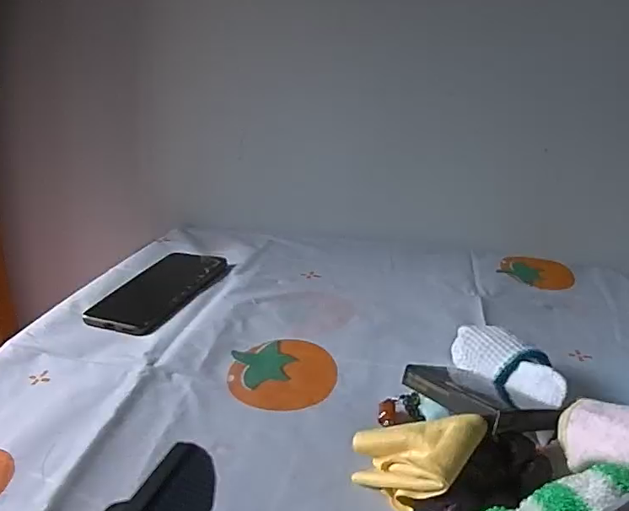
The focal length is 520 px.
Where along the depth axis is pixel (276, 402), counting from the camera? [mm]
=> 328 millimetres
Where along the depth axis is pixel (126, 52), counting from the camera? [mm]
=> 644 millimetres
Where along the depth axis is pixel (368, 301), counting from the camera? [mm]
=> 471 millimetres
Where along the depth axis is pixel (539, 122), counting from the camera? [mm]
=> 538 millimetres
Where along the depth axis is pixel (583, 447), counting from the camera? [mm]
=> 202 millimetres
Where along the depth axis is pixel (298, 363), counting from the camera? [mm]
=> 373 millimetres
